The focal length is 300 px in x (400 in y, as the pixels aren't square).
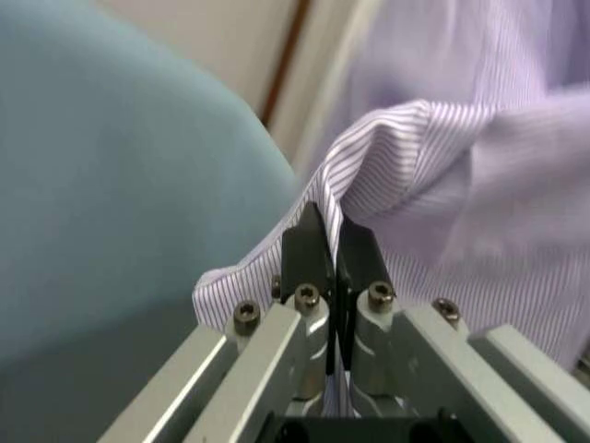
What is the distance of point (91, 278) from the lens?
1.573 ft

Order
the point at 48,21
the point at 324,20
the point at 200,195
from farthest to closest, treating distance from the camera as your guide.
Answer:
the point at 324,20 → the point at 200,195 → the point at 48,21

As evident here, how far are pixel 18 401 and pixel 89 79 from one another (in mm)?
306

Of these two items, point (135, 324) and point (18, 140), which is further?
point (135, 324)

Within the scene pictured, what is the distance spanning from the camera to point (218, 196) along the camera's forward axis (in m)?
0.690

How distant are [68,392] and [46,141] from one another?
0.796 feet

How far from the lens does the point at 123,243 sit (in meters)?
0.511

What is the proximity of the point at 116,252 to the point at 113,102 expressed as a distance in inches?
7.62

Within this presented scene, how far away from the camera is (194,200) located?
0.637 m

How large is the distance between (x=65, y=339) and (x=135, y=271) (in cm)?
13.3

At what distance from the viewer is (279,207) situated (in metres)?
0.648

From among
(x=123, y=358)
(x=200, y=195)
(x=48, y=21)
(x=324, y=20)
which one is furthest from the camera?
(x=324, y=20)

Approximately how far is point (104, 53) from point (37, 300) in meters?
0.270

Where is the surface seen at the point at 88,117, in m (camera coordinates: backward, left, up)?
(-0.390, 0.265, 0.104)

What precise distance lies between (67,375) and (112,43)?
34.3cm

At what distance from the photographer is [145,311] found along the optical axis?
573 mm

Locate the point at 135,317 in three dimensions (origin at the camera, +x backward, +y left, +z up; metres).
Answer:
(-0.553, 0.288, -0.131)

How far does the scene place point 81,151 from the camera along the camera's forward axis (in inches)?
15.66

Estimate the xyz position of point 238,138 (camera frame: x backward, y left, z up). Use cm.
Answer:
(-67.7, 12.0, 14.4)

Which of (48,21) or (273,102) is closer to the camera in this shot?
(48,21)

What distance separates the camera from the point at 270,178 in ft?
2.171

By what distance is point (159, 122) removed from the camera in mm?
491

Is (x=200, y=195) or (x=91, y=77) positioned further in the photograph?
(x=200, y=195)
